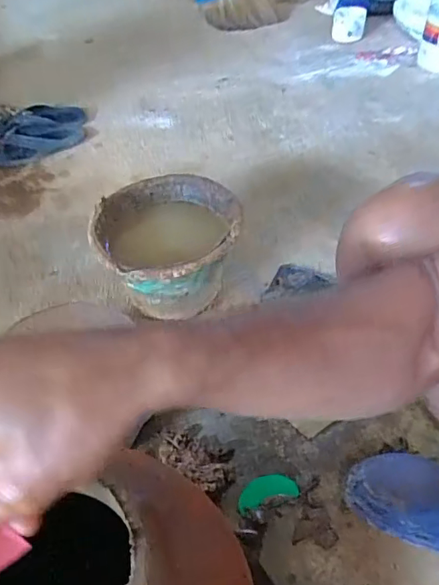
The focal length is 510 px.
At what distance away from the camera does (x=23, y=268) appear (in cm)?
103.6

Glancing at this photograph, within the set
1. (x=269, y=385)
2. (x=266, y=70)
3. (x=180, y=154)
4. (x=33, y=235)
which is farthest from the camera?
(x=266, y=70)

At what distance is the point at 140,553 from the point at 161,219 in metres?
0.74

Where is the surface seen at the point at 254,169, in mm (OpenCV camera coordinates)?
(75, -271, 1198)

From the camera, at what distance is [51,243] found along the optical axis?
1.07 meters

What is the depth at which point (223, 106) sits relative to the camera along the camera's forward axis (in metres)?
1.43

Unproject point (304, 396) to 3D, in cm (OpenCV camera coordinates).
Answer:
(4.7, 6.0, 28.4)

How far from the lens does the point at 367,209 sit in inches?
17.16

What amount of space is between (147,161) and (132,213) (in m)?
0.40

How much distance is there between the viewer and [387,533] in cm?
61.6

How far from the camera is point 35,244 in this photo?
42.28 inches

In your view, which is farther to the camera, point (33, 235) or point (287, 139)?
point (287, 139)

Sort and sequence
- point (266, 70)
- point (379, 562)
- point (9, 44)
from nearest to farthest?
point (379, 562) → point (266, 70) → point (9, 44)

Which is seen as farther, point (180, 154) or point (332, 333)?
point (180, 154)

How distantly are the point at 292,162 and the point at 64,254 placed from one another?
1.825 feet

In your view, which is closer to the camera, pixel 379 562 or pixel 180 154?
pixel 379 562

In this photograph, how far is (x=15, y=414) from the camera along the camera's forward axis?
198mm

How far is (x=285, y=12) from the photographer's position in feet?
6.28

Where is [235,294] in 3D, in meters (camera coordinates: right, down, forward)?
(0.027, 0.010, 0.928)

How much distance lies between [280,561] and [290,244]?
598mm

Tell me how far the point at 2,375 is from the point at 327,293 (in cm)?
20.4

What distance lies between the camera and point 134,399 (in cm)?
21.9

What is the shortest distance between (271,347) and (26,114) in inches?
51.85
